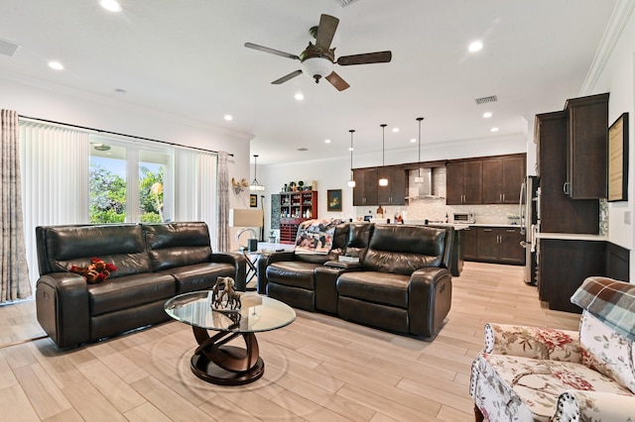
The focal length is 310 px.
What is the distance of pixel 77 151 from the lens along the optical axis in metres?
4.46

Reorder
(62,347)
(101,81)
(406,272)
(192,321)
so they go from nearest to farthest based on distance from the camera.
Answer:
1. (192,321)
2. (62,347)
3. (406,272)
4. (101,81)

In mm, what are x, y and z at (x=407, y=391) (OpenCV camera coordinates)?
(600, 1210, 2053)

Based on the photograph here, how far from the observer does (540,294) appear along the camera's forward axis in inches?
156

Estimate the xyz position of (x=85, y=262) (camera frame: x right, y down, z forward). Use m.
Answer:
(-2.44, 0.54, 3.24)

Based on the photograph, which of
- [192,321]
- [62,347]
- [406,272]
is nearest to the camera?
[192,321]

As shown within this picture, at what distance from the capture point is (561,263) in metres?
3.72

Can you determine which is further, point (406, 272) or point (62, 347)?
point (406, 272)

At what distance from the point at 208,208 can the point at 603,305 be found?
5831 mm

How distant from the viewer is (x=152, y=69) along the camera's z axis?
3.75 m

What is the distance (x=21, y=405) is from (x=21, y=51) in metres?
3.55

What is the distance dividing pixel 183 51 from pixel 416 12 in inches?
94.1

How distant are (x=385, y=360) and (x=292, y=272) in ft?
5.12

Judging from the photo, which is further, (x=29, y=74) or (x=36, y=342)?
(x=29, y=74)

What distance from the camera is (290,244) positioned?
35.1 ft

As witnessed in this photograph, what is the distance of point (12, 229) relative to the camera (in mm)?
3811

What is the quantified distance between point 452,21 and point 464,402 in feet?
9.94

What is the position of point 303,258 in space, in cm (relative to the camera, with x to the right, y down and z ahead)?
(-19, 64, 416)

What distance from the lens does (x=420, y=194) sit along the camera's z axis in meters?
8.07

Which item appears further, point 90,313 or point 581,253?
point 581,253

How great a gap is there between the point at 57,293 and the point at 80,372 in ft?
2.39

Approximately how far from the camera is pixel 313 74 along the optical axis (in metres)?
2.84

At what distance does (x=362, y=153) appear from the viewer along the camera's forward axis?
29.7 feet
